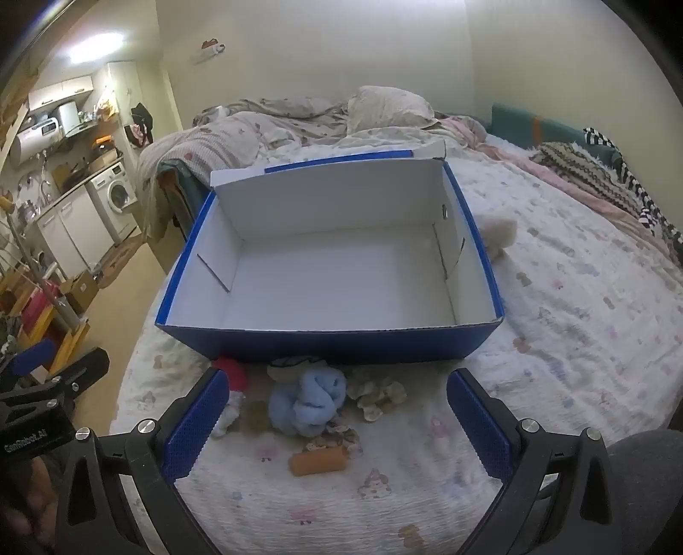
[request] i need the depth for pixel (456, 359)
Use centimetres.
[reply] 28.0 centimetres.
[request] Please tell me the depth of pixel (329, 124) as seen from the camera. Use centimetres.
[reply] About 126.9 centimetres.
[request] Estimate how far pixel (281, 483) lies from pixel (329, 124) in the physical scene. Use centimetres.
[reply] My estimate is 157.9 centimetres.
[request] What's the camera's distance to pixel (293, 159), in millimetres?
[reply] Roughly 938 millimetres from the viewpoint.
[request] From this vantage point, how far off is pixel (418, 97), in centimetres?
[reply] 101.0 centimetres, roughly.
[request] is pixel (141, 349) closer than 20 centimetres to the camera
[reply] No.
